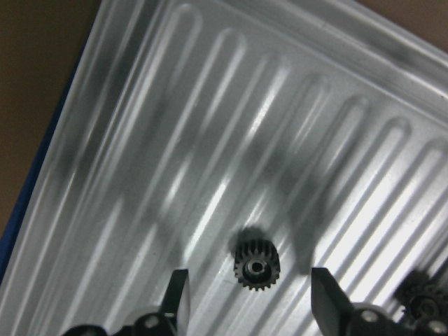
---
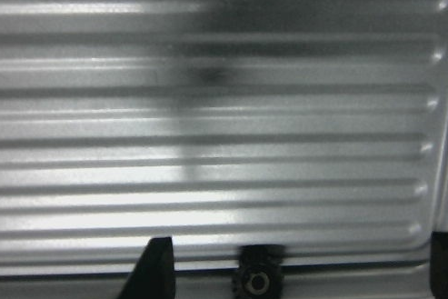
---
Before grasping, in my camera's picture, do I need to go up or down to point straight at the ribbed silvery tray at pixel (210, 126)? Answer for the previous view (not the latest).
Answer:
Up.
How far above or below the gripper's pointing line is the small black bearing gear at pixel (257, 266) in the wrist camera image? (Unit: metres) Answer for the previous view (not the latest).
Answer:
Up by 0.012 m.
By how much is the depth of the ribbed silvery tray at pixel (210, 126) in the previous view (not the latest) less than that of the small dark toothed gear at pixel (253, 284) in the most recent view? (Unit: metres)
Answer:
0.029 m.
